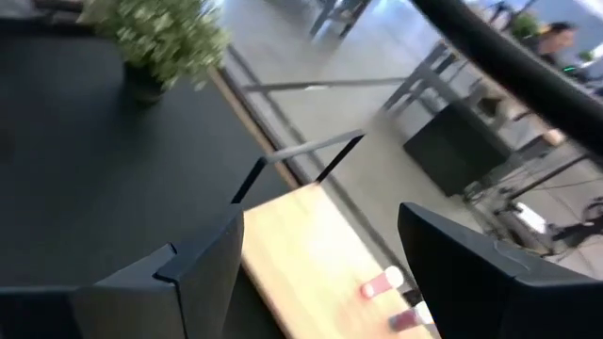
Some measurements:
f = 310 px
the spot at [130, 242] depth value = 0.375 m.
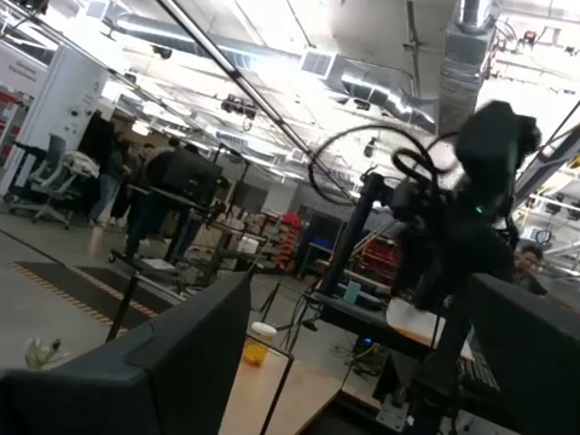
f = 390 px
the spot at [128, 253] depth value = 3.664 m.
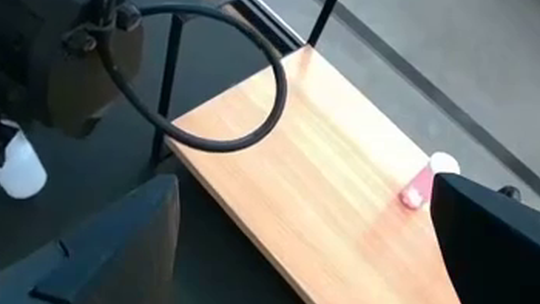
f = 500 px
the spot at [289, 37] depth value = 0.580 m.
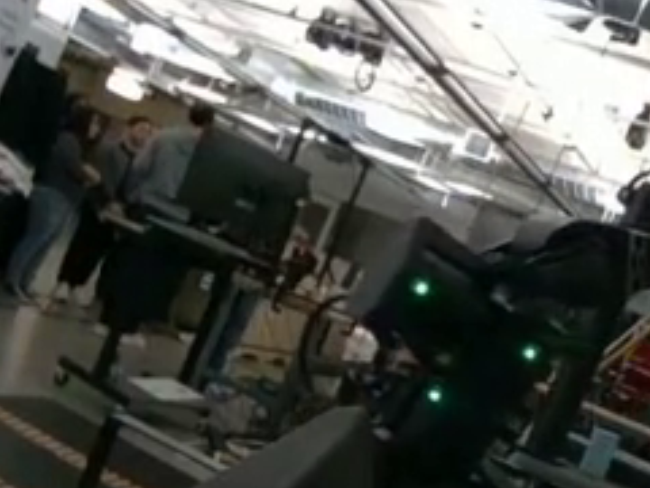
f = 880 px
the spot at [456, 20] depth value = 4.546 m.
